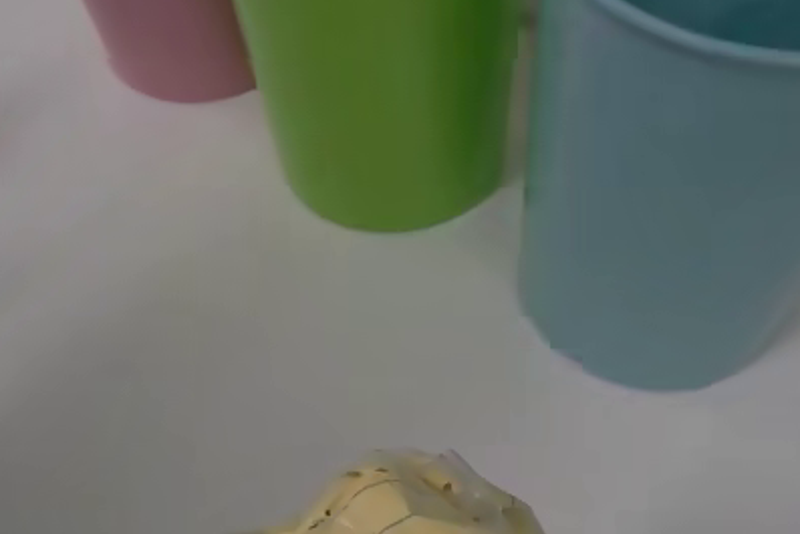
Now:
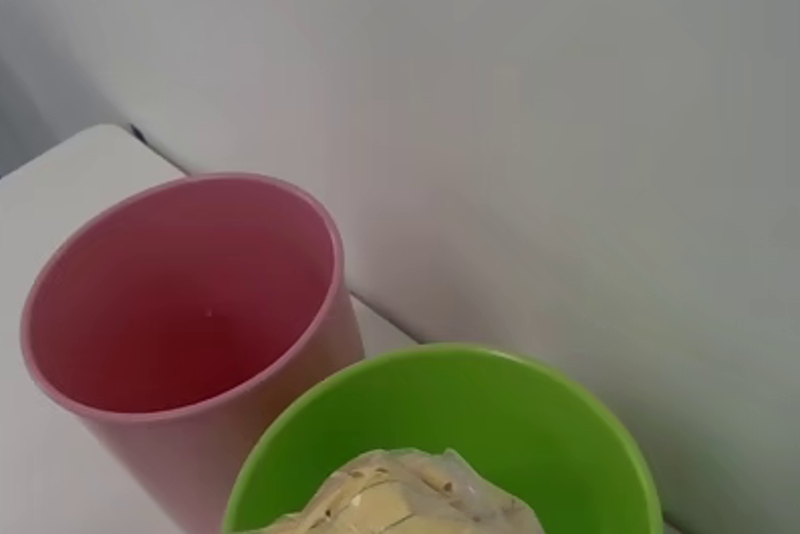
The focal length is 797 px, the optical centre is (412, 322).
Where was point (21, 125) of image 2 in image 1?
out of view
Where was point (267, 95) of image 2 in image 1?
out of view
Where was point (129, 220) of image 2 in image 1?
out of view
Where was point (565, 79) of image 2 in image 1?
out of view
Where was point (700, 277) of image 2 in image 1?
out of view
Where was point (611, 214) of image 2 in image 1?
out of view
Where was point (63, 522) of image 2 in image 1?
out of view
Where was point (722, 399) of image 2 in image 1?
out of view
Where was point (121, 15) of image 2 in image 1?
out of view
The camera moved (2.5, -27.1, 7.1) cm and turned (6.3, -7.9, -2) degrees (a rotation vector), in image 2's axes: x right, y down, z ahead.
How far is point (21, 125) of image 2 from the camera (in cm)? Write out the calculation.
Same point in image 1: out of view, so can't triangulate
Depth: about 128.8 cm
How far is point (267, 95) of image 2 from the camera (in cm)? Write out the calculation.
Same point in image 1: out of view, so can't triangulate
Depth: about 56.8 cm
